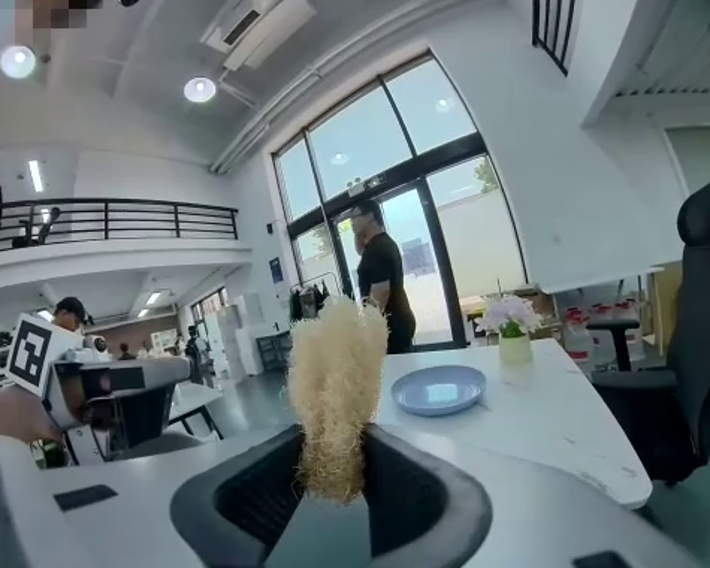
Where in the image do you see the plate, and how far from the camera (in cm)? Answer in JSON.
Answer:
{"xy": [441, 389], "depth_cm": 57.2}

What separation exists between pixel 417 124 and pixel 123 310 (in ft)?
25.128

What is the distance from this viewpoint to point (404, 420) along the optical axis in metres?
0.456

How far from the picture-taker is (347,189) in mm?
3572

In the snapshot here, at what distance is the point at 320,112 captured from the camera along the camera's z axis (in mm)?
3720

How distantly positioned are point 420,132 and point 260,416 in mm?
4354

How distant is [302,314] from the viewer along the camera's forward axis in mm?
3640

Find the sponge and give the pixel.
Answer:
(335,381)

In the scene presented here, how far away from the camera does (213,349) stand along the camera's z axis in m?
5.116

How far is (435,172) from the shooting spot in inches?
117.61

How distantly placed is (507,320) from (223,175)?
603.5 cm

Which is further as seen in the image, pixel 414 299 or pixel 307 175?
pixel 307 175

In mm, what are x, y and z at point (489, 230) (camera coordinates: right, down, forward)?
(1697, -695, 2671)

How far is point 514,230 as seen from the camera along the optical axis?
2483mm

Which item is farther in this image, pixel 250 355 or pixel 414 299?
pixel 250 355

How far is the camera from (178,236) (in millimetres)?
3504

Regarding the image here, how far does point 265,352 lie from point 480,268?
398.2 centimetres

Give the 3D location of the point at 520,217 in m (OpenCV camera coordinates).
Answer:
(1.844, -0.774, 2.235)

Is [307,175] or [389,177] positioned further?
[307,175]
